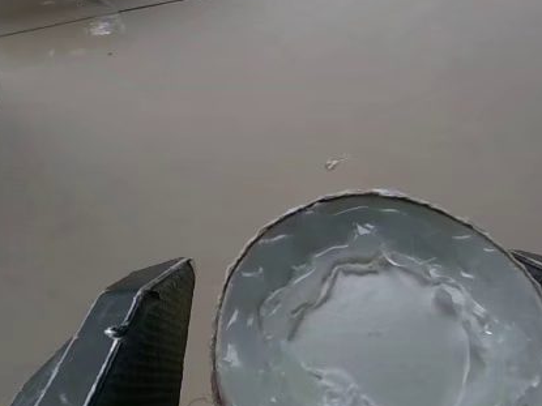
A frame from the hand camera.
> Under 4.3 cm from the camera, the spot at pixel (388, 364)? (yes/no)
No.
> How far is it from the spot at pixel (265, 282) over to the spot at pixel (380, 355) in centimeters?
2.0 cm.
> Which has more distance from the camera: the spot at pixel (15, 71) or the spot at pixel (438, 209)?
The spot at pixel (15, 71).
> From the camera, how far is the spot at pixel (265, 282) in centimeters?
7.7 cm.
